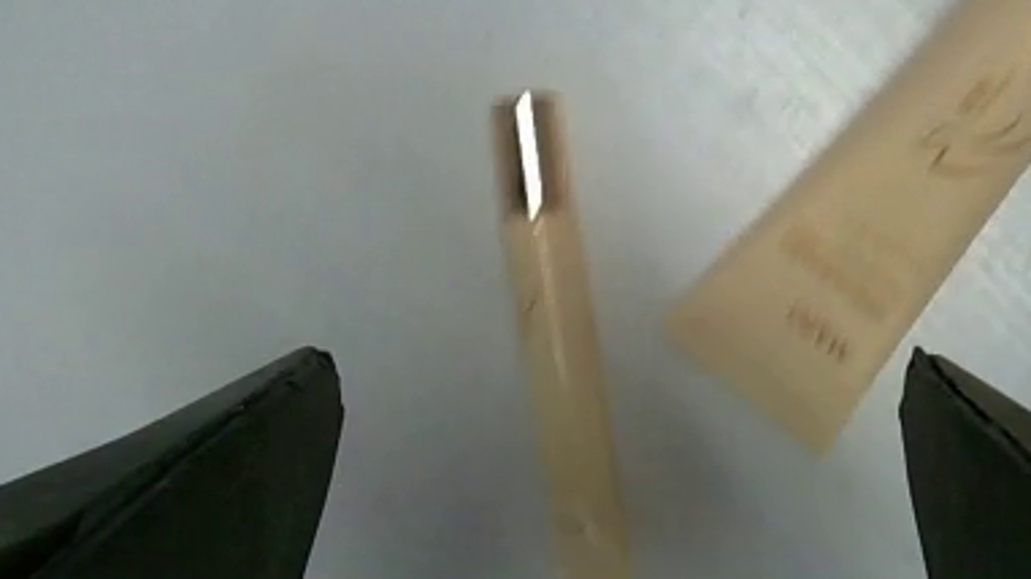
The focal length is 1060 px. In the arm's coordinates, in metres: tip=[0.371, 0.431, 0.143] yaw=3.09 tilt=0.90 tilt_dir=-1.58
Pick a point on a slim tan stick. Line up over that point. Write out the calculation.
Slim tan stick: at (561, 342)
Spot straight below the gripper: (665, 331)
Offset right in the image ≈ -0.025 m
Offset up in the image ≈ -0.002 m
Image right, in the arm's axes = (cos(yaw), sin(yaw)) = (cos(3.09), sin(3.09)) = (-0.999, 0.052)
Image up, in the arm's axes = (-sin(yaw), cos(yaw)) = (-0.052, -0.999)
Move = offset right · image right + offset up · image up = -0.025 · (-0.999, 0.052) + (-0.002) · (-0.052, -0.999) = (0.025, 0.001) m
Goal = tip + move = (0.371, 0.431) + (0.025, 0.001) = (0.396, 0.432) m
Distance to move = √(0.025² + 0.001²) = 0.025 m
Lined up before the move (within 0.02 m)? 0.025 ≥ 0.02, so no
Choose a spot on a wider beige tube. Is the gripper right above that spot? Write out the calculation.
Wider beige tube: at (921, 179)
Spot straight below the gripper: (665, 331)
Offset right in the image ≈ 0.060 m
Offset up in the image ≈ 0.037 m
Image right, in the arm's axes = (cos(yaw), sin(yaw)) = (cos(3.09), sin(3.09)) = (-0.999, 0.052)
Image up, in the arm's axes = (-sin(yaw), cos(yaw)) = (-0.052, -0.999)
Move = offset right · image right + offset up · image up = 0.060 · (-0.999, 0.052) + 0.037 · (-0.052, -0.999) = (-0.062, -0.034) m
Goal = tip + move = (0.371, 0.431) + (-0.062, -0.034) = (0.309, 0.397) m
Distance to move = √((-0.062)² + (-0.034)²) = 0.071 m
Lined up (within 0.02 m)? 0.071 ≥ 0.02, so no
